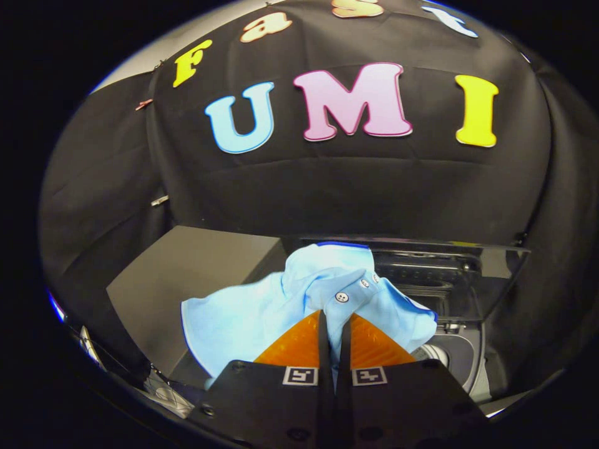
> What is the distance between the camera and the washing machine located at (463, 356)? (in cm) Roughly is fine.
20 centimeters.
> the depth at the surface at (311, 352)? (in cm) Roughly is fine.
8 centimeters.
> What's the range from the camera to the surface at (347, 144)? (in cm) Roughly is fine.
64 centimeters.
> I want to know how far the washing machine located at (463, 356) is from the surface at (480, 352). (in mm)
37 millimeters.
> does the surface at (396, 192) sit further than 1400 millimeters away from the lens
Nope.
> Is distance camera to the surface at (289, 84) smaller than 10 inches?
Nope.
